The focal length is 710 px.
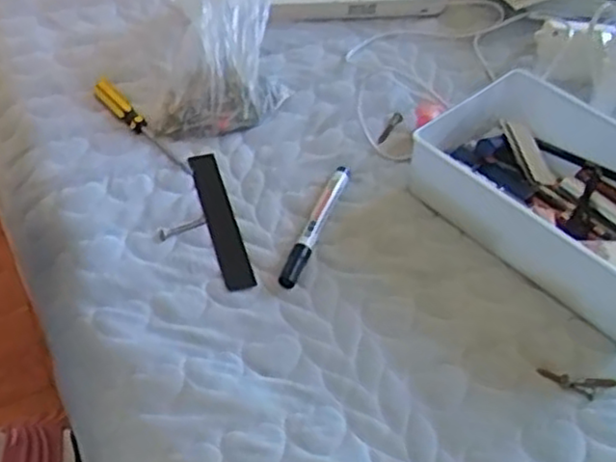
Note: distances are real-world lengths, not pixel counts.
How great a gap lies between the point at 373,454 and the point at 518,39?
47.5cm

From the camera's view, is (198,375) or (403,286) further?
(403,286)

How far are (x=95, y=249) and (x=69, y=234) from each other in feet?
0.076

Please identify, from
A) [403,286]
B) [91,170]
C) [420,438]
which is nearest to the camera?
[420,438]

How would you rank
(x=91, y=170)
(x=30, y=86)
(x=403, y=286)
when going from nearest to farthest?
(x=403, y=286) → (x=91, y=170) → (x=30, y=86)

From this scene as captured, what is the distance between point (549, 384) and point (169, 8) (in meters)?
0.539

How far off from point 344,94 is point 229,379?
1.086ft

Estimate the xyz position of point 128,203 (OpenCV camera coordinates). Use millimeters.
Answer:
(-149, -22, 584)

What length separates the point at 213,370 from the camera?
488mm

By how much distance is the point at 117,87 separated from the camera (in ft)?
2.173

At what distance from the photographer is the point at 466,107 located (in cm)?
61.4

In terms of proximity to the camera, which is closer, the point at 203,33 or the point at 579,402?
the point at 579,402

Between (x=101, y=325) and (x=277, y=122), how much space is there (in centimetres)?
27.1

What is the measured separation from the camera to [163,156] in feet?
2.054

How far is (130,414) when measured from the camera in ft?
1.512

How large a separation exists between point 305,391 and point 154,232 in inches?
7.19

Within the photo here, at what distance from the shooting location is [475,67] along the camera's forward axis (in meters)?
0.739

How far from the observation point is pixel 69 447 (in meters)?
0.853

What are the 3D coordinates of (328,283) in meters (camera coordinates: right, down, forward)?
(0.015, 0.040, 0.551)

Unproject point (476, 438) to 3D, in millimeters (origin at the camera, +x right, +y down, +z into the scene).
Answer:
(110, 137, 474)

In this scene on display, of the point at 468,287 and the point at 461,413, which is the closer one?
the point at 461,413

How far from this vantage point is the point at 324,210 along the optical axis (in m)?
0.593

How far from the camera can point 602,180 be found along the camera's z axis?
61.4 centimetres
